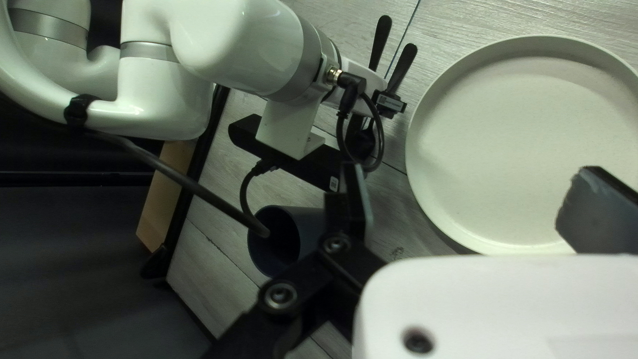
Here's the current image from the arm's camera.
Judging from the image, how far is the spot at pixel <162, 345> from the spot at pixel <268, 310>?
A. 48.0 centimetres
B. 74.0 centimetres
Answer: B
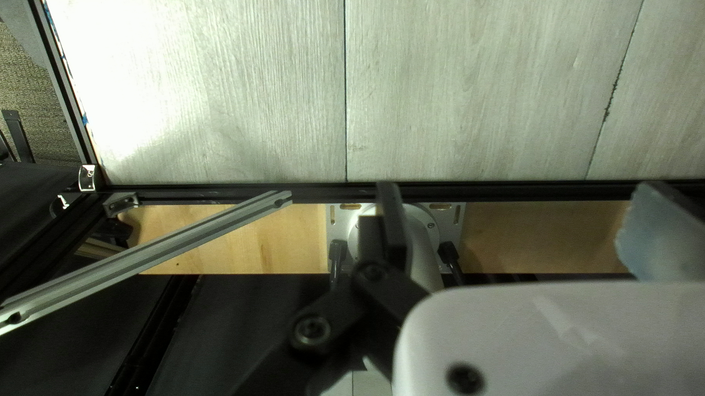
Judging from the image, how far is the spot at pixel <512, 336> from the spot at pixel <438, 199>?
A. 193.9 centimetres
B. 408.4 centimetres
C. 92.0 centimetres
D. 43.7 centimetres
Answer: D
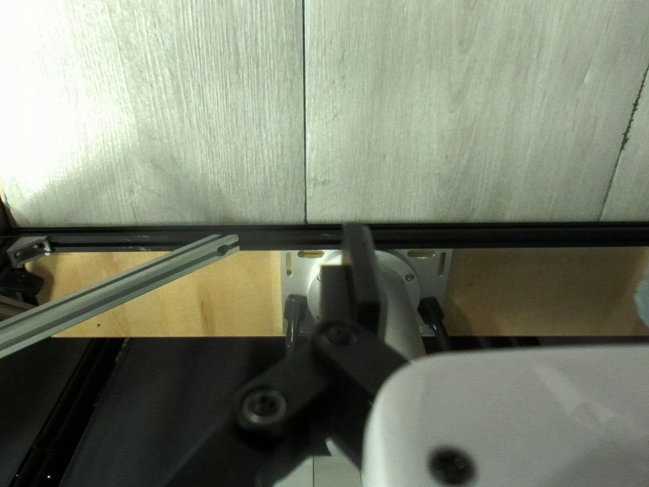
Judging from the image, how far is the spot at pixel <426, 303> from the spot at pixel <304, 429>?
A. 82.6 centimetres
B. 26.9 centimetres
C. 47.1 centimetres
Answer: C
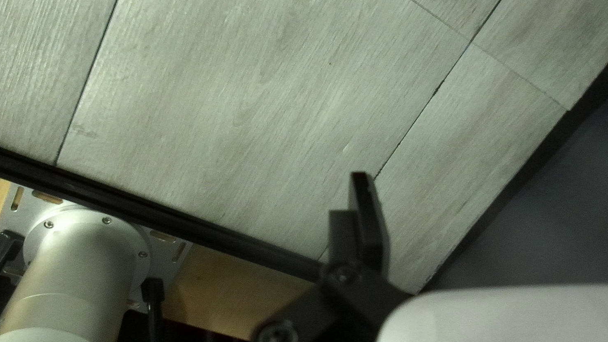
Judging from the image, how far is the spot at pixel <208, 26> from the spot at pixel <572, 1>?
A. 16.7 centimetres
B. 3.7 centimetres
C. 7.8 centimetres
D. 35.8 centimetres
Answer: D
